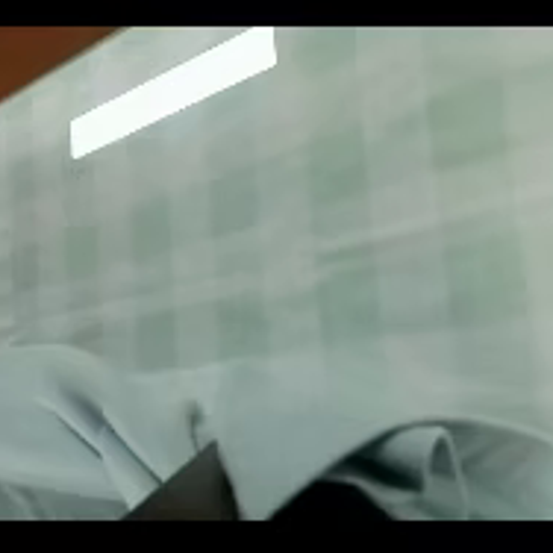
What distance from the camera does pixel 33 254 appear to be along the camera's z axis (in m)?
0.582

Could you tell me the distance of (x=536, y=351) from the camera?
12.90 inches

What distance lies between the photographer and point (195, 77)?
0.490 m

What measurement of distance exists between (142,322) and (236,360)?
0.096 metres

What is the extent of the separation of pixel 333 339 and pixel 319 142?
0.123 metres

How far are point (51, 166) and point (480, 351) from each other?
0.404m

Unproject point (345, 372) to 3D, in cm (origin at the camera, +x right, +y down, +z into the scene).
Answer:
(4.0, 5.5, 38.7)

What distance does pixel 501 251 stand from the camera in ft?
1.135

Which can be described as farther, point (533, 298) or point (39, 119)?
point (39, 119)

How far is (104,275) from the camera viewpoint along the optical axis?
527 millimetres

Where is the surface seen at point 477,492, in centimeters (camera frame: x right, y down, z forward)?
(9.2, 9.9, 30.8)

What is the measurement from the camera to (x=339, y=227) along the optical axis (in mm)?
404

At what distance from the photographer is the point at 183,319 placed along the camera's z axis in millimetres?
470

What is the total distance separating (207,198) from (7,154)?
10.18 inches

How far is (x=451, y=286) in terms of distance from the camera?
35.8 centimetres

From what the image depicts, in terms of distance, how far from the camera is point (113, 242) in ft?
1.716

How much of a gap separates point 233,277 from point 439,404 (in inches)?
6.48

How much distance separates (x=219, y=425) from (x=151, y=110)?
25.2 centimetres

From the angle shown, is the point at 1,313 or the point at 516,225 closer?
the point at 516,225

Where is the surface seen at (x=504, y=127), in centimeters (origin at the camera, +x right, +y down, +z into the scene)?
(11.7, -7.6, 35.6)

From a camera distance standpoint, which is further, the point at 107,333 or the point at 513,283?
the point at 107,333
